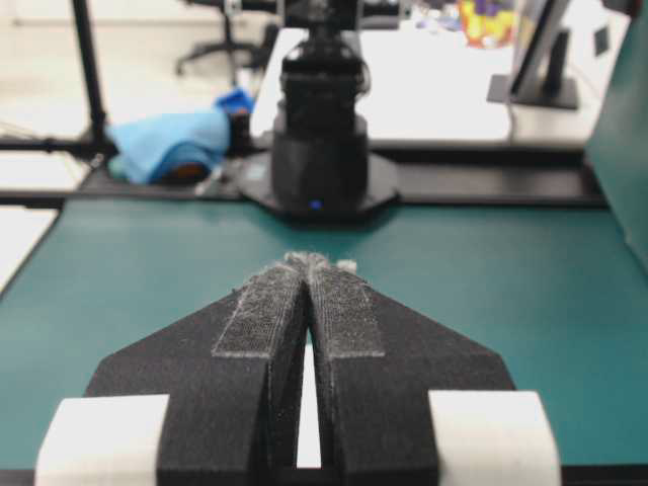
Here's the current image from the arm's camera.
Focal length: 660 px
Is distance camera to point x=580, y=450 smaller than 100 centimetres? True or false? True
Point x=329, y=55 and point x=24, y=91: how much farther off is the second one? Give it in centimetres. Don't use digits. Two hundred seventy-one centimetres
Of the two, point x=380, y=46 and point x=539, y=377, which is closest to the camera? Point x=539, y=377
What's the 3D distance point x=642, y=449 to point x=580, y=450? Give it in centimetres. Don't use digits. Five centimetres
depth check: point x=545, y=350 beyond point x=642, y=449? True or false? True
